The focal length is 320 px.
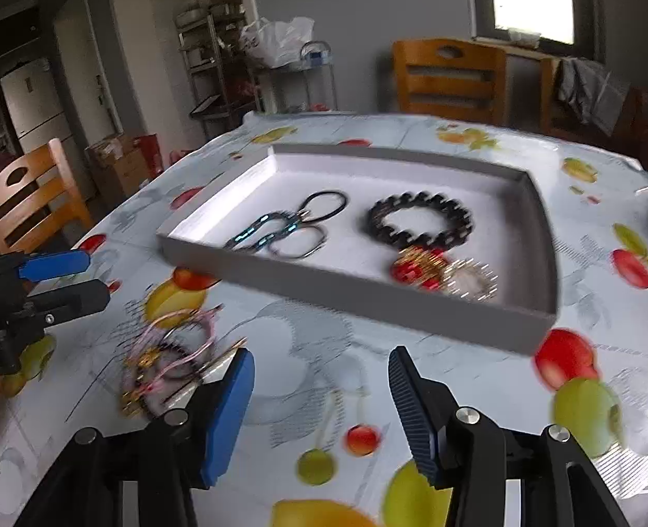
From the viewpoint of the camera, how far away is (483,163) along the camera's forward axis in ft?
0.90

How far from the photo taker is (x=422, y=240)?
22.6 centimetres

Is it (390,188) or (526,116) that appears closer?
(390,188)

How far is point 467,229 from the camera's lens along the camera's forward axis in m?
0.23

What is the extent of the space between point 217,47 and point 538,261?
2.50 metres

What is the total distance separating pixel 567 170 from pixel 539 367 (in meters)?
0.33

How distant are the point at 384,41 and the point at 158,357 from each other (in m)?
1.29

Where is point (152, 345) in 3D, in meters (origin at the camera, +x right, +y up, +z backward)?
(-0.122, -0.057, -0.198)

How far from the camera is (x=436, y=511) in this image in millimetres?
104

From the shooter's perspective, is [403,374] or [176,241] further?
[176,241]

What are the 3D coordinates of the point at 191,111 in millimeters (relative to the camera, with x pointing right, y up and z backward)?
(-1054, 1234, -2215)

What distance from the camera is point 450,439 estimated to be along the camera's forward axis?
7.0 centimetres

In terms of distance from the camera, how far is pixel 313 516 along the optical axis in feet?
0.36

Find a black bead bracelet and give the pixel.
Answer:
(418,223)

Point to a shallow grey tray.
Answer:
[353, 277]

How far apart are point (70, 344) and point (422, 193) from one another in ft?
1.12

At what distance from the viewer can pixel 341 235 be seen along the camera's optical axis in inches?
10.36

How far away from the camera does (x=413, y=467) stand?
12.3 cm
